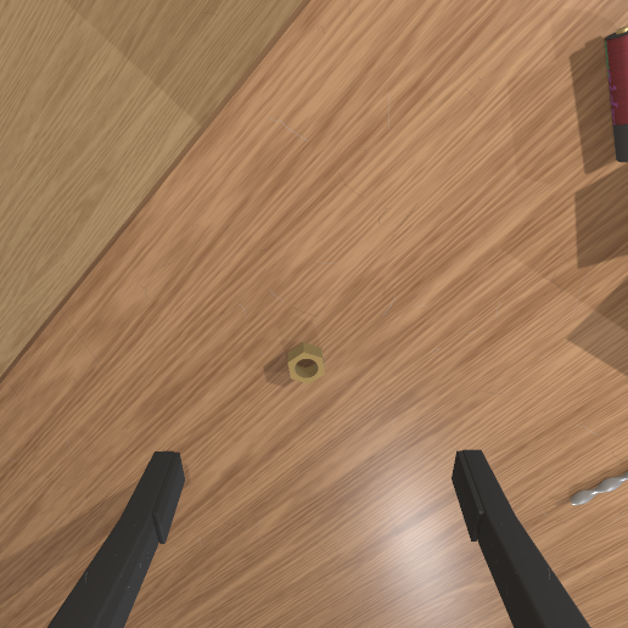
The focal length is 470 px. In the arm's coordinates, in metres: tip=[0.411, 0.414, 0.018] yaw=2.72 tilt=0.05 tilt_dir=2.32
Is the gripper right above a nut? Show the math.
Nut: pixel (306, 371)
Going straight down, the gripper lands at: (311, 340)
Gap right in the image ~ -0.002 m
Gap up in the image ~ -0.015 m
Image right, in the arm's axes = (cos(yaw), sin(yaw)) = (cos(2.72), sin(2.72)) = (-0.912, 0.409)
Image up, in the arm's axes = (-sin(yaw), cos(yaw)) = (-0.409, -0.912)
Move = gap right * image right + gap up * image up = -0.002 * (-0.912, 0.409) + (-0.015) * (-0.409, -0.912) = (0.008, 0.013) m
Target = tip + move = (0.411, 0.414) + (0.008, 0.013) = (0.419, 0.427) m
Length of the move = sqrt(0.008**2 + 0.013**2) = 0.015 m
Lined up (within 0.02 m)? 0.015 < 0.02, so yes
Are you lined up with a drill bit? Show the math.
Drill bit: pixel (618, 481)
Going straight down, the gripper lands at: (311, 340)
Gap right in the image ~ 0.178 m
Gap up in the image ~ -0.099 m
Image right, in the arm's axes = (cos(yaw), sin(yaw)) = (cos(2.72), sin(2.72)) = (-0.912, 0.409)
Image up, in the arm's axes = (-sin(yaw), cos(yaw)) = (-0.409, -0.912)
Move = gap right * image right + gap up * image up = 0.178 * (-0.912, 0.409) + (-0.099) * (-0.409, -0.912) = (-0.122, 0.163) m
Target = tip + move = (0.411, 0.414) + (-0.122, 0.163) = (0.289, 0.577) m
Length of the move = sqrt((-0.122)**2 + 0.163**2) = 0.204 m
Lined up (within 0.02 m)? 0.204 >= 0.02, so no
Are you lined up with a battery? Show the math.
Battery: pixel (627, 93)
Going straight down, the gripper lands at: (311, 340)
Gap right in the image ~ 0.111 m
Gap up in the image ~ 0.105 m
Image right, in the arm's axes = (cos(yaw), sin(yaw)) = (cos(2.72), sin(2.72)) = (-0.912, 0.409)
Image up, in the arm's axes = (-sin(yaw), cos(yaw)) = (-0.409, -0.912)
Move = gap right * image right + gap up * image up = 0.111 * (-0.912, 0.409) + 0.105 * (-0.409, -0.912) = (-0.144, -0.050) m
Target = tip + move = (0.411, 0.414) + (-0.144, -0.050) = (0.267, 0.364) m
Length of the move = sqrt((-0.144)**2 + (-0.050)**2) = 0.152 m
Lined up (within 0.02 m)? 0.152 >= 0.02, so no
